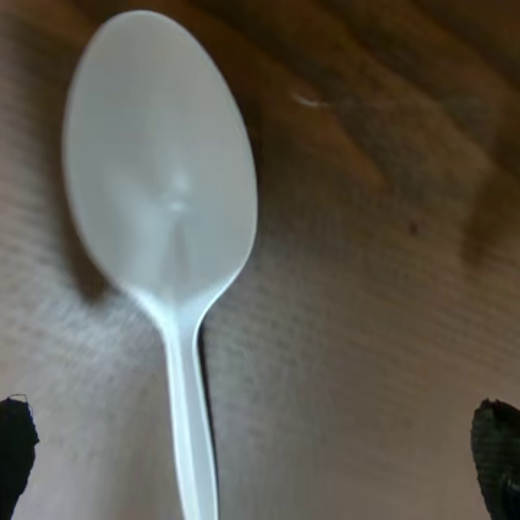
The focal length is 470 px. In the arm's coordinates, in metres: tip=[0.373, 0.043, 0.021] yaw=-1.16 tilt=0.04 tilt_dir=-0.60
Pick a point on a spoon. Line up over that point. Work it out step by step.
Spoon: at (159, 161)
Going straight down, the gripper lands at: (239, 339)
Gap right in the image ≈ -0.018 m
Gap up in the image ≈ 0.048 m
Image right, in the arm's axes = (cos(yaw), sin(yaw)) = (cos(-1.16), sin(-1.16)) = (0.399, -0.917)
Image up, in the arm's axes = (-sin(yaw), cos(yaw)) = (0.917, 0.399)
Move = gap right × image right + gap up × image up = -0.018 × (0.399, -0.917) + 0.048 × (0.917, 0.399) = (0.037, 0.036) m
New position = tip + move = (0.373, 0.043) + (0.037, 0.036) = (0.410, 0.079) m
Distance to move = √(0.037² + 0.036²) = 0.052 m
Lined up to begin with (within 0.02 m)? 0.052 ≥ 0.02, so no
